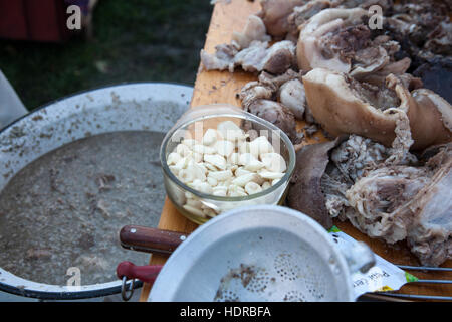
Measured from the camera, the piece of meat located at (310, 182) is 69 centimetres away.
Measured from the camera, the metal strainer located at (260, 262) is 60 centimetres away.
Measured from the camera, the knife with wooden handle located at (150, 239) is 65 centimetres away.
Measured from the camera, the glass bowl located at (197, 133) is 74 centimetres away.
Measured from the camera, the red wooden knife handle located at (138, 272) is 62 centimetres away.
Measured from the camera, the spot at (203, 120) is 75 centimetres away.
